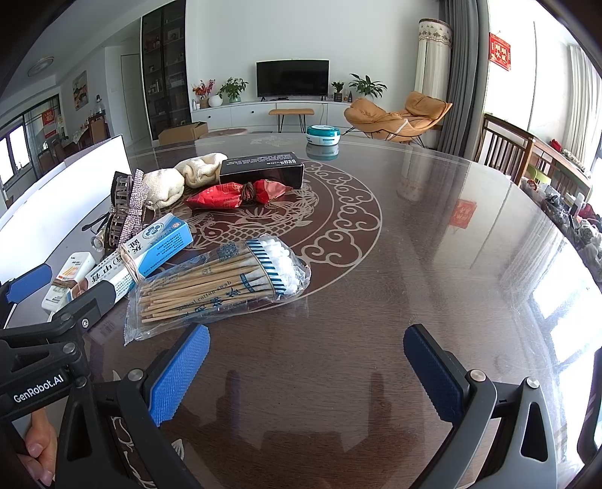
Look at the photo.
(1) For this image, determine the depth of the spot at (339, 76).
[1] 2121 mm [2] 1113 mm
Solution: [1]
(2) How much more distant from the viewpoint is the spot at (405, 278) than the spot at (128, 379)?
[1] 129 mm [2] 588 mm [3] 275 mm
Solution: [1]
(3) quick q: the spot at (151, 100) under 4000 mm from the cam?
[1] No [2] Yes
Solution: [2]
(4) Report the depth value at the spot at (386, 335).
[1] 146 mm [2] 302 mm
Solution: [1]
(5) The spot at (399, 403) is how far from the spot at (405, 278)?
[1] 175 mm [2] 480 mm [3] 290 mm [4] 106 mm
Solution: [4]
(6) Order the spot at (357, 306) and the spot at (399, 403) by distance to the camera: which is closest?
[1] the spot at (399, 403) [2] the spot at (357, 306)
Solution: [1]
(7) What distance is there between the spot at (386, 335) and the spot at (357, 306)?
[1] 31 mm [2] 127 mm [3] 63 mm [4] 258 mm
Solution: [1]
